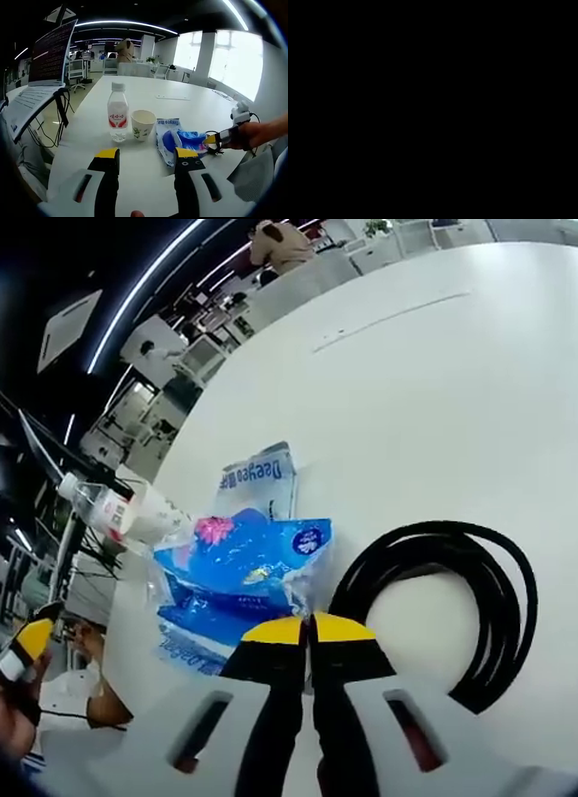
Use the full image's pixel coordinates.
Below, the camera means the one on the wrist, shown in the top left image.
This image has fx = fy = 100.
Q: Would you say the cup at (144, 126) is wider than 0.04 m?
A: Yes
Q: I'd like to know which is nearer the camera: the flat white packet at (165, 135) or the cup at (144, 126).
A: The cup
